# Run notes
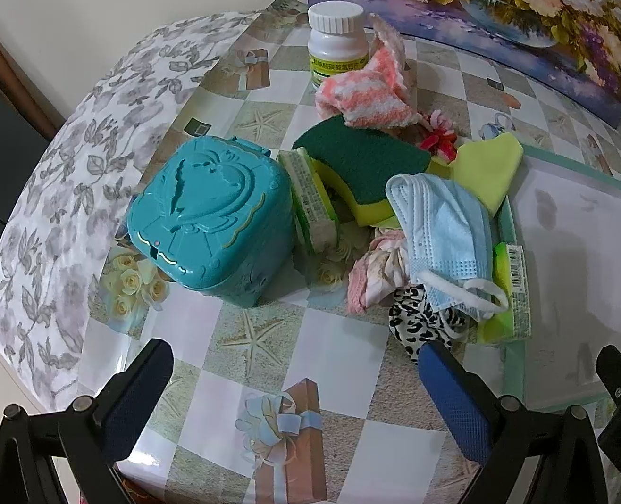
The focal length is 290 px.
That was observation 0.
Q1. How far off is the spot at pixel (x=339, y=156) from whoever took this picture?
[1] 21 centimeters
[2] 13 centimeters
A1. 1

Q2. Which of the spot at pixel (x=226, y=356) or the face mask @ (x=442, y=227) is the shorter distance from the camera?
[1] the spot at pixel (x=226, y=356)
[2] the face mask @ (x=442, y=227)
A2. 2

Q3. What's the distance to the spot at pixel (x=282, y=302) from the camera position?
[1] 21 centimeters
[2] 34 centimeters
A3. 1

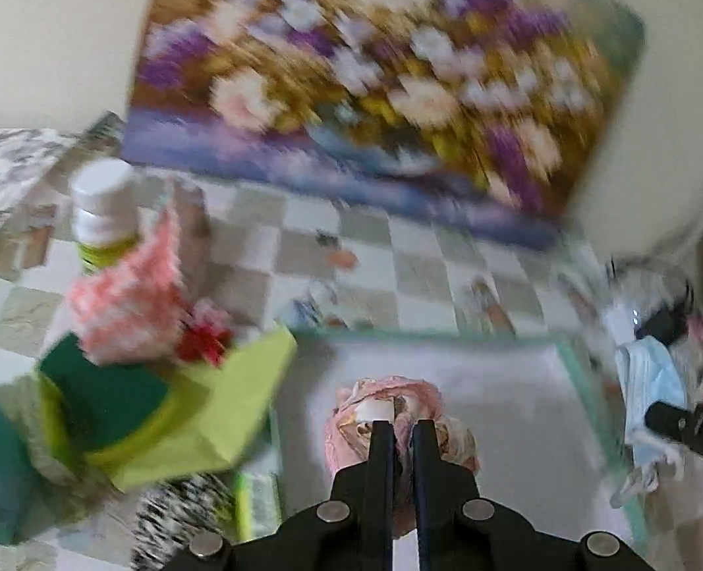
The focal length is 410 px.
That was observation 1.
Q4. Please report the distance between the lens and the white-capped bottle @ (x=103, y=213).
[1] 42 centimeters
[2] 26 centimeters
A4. 2

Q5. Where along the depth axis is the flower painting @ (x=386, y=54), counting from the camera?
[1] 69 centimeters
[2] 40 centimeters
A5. 2

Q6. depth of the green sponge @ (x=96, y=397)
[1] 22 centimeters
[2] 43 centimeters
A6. 1

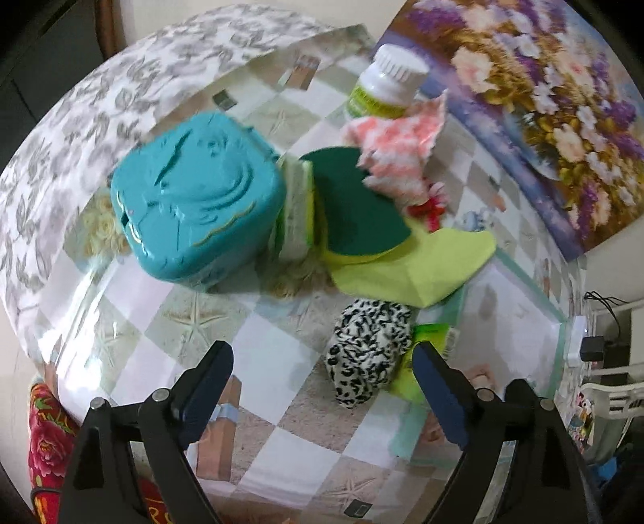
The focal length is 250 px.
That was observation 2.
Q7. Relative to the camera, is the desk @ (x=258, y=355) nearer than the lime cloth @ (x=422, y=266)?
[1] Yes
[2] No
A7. 1

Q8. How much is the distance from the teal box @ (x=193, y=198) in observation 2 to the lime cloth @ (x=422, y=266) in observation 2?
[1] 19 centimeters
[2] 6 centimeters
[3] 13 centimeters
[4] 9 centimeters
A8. 1

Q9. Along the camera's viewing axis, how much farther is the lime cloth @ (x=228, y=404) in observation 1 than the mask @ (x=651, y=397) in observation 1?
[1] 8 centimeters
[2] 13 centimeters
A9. 1

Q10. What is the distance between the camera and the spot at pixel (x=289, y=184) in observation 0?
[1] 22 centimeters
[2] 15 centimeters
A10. 2

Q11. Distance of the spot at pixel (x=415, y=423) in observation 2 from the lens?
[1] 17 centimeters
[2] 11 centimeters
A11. 1

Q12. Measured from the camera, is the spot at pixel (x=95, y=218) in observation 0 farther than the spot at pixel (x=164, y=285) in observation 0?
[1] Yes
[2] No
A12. 1

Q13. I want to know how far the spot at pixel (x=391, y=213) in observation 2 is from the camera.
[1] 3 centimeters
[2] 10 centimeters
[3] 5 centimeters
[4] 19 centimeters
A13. 4

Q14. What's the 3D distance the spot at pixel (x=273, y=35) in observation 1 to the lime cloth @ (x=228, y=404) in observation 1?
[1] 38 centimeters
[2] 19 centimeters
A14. 1

